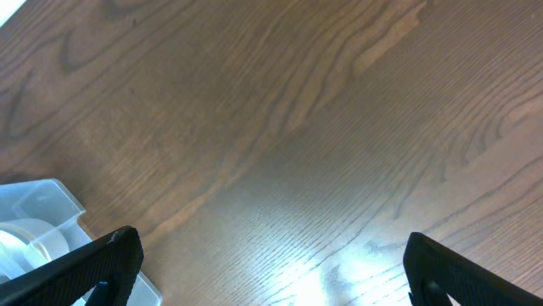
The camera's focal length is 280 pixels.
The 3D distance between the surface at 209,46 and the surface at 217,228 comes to 9 inches.
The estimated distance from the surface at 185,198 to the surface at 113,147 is 5 inches.
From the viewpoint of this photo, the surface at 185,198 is 15 inches away.
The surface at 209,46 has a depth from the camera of 14 inches.
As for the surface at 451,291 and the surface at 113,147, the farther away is the surface at 113,147.
